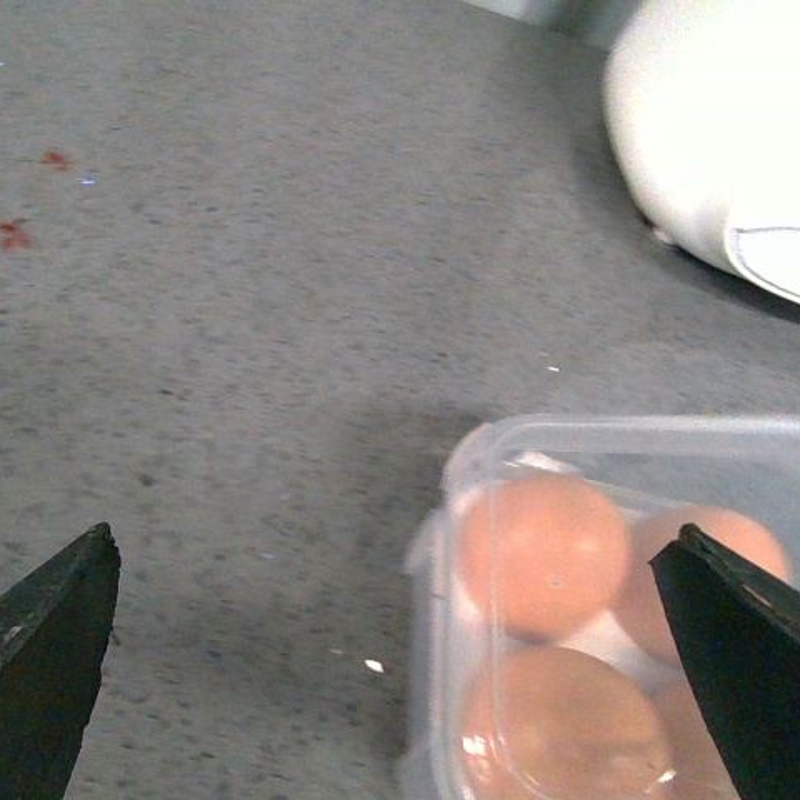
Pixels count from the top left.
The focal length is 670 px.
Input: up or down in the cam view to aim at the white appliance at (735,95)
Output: up
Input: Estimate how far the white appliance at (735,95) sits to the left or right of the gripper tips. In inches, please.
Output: 6.5 right
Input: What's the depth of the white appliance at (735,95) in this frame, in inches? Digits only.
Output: 11.0
